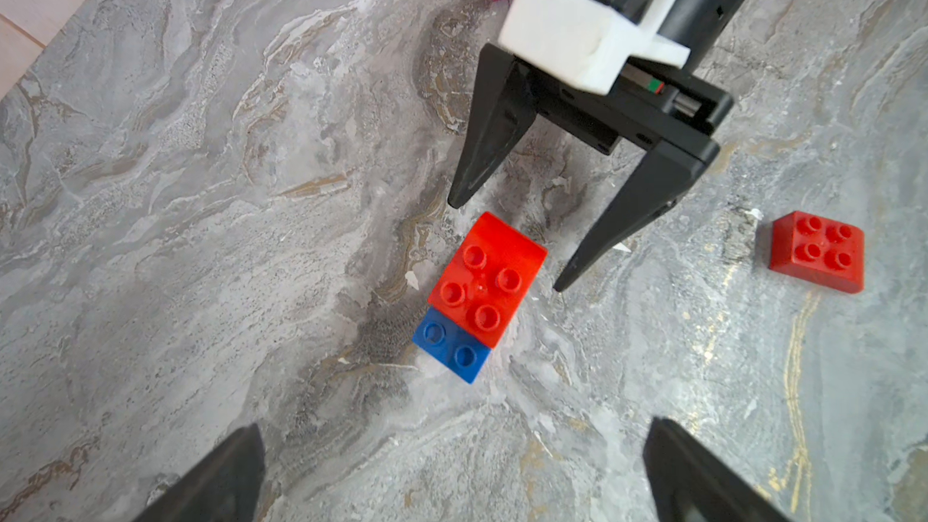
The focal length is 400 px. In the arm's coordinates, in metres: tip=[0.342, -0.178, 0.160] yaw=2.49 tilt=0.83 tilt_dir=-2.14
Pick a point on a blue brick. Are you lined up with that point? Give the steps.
Blue brick: pixel (455, 348)
Where the gripper would land if lowered vertically: (477, 400)
Gap right in the image ≈ -0.006 m
Gap up in the image ≈ 0.023 m
Image right, in the arm's axes = (cos(yaw), sin(yaw)) = (cos(2.49), sin(2.49)) = (-0.795, 0.606)
Image up, in the arm's axes = (-sin(yaw), cos(yaw)) = (-0.606, -0.795)
Move = gap right × image right + gap up × image up = -0.006 × (-0.795, 0.606) + 0.023 × (-0.606, -0.795) = (-0.009, -0.022) m
Goal = tip + move = (0.342, -0.178) + (-0.009, -0.022) = (0.333, -0.200) m
Length of the move = √((-0.009)² + (-0.022)²) = 0.024 m
Lined up (within 0.02 m)? 0.024 ≥ 0.02, so no
